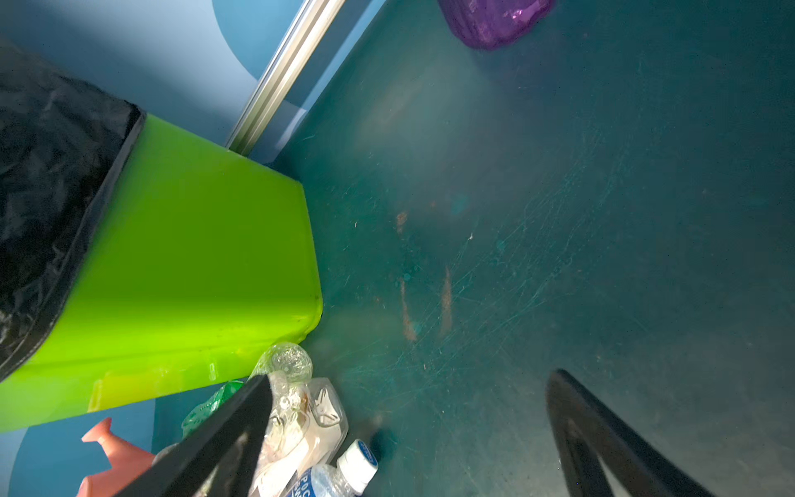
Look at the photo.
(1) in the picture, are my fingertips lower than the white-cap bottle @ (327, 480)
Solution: No.
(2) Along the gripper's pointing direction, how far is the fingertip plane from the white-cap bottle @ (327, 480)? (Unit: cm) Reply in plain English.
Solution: Projected onto the approach axis, the distance from the fingertips to the white-cap bottle @ (327, 480) comes to 5.8 centimeters.
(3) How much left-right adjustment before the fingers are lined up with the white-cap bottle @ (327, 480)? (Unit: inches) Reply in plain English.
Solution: The left/right displacement of the white-cap bottle @ (327, 480) relative to the tool tip is 2.3 inches to the left.
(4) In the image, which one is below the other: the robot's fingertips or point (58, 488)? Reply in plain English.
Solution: In the image, point (58, 488) is below the robot's fingertips.
